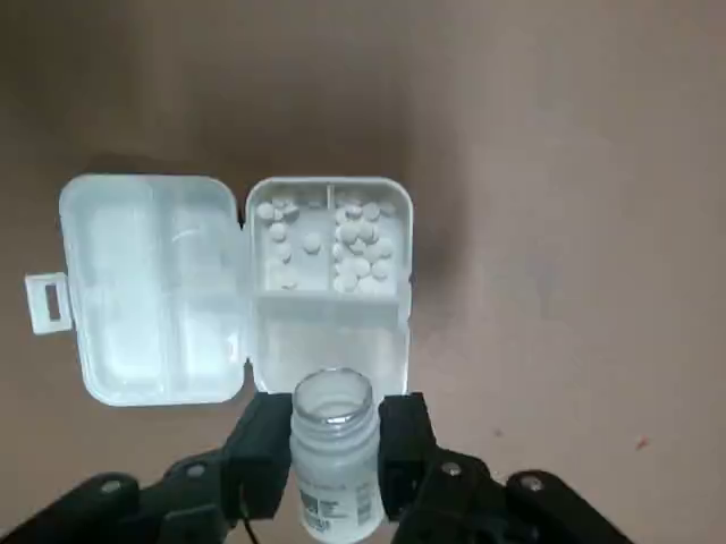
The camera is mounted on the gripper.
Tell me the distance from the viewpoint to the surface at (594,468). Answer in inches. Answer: 9.4 in
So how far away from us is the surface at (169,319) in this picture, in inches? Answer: 8.3 in
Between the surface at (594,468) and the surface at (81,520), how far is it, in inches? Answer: 9.7 in
